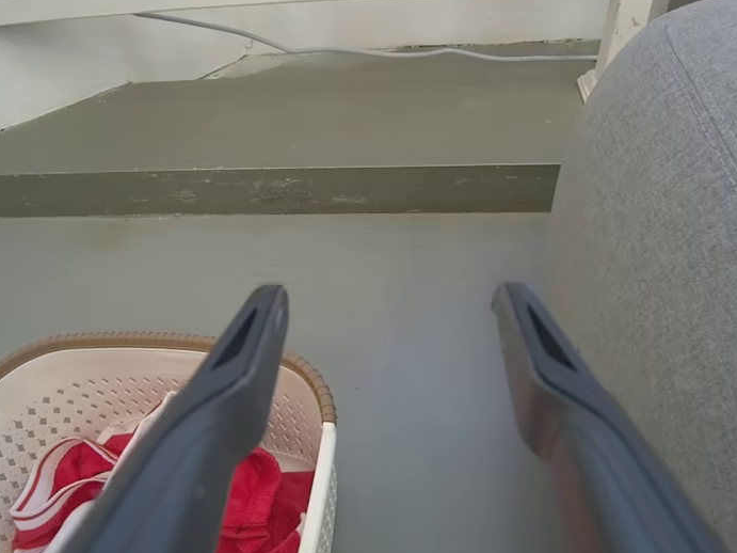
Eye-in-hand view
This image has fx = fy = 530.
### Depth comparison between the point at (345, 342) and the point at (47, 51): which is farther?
point at (47, 51)

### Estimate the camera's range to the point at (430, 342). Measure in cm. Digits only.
54.4

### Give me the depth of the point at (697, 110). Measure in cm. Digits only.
24.3

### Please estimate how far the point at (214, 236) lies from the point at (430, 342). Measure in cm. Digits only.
32.9

